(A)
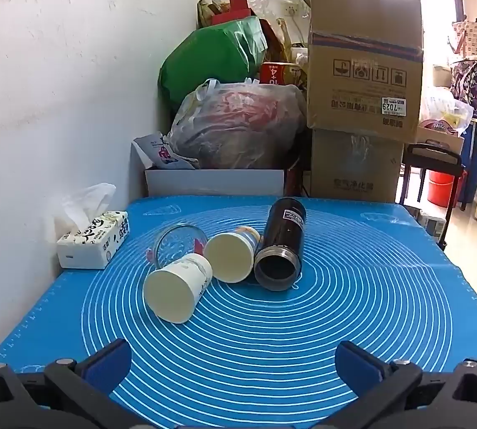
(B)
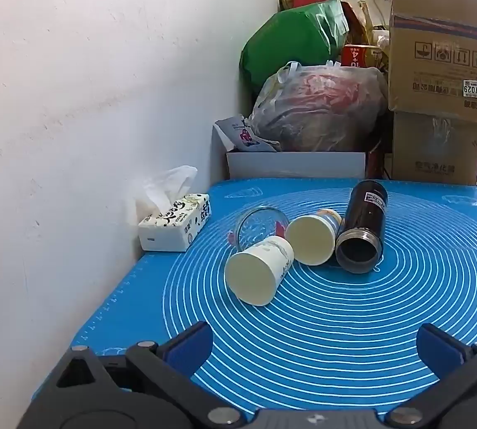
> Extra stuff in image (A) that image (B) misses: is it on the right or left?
right
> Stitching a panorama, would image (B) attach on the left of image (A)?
yes
